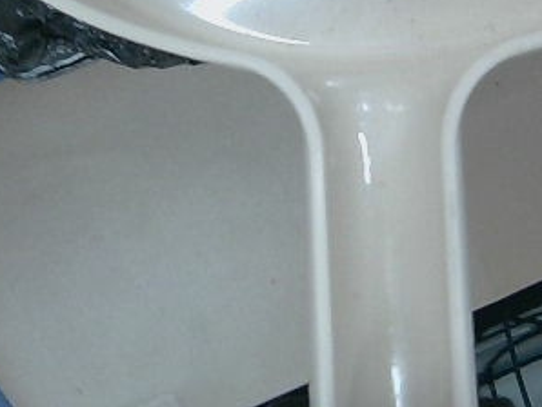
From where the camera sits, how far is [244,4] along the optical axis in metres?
0.209

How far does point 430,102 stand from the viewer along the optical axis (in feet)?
0.522

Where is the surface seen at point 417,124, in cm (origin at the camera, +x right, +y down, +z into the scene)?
(2.8, -1.5, 15.9)

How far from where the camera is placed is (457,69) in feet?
0.519

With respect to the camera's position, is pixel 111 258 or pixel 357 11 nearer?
pixel 357 11

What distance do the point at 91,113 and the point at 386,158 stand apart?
0.289 m

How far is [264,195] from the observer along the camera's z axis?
452 mm

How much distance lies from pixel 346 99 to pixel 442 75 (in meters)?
0.019

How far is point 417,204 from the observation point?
15.7cm

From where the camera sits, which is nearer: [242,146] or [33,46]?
[33,46]

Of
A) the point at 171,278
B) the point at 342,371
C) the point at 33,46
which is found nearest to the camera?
the point at 342,371

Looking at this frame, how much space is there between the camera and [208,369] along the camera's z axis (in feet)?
1.614

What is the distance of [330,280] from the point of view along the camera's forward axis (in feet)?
0.510

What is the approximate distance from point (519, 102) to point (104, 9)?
1.052 feet

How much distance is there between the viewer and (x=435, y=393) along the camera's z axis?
150 millimetres

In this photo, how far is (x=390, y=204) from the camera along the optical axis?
0.158 meters

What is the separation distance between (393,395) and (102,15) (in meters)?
0.093

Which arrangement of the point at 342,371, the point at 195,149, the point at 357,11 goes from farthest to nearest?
1. the point at 195,149
2. the point at 357,11
3. the point at 342,371

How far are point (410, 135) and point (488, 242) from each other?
33.9 cm

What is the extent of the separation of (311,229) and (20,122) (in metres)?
0.297

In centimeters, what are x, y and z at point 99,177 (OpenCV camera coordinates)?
(-8.7, -1.4, 43.8)

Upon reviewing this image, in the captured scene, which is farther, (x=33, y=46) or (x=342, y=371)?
(x=33, y=46)

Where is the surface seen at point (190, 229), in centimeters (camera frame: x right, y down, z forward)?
(-4.3, 1.4, 45.6)
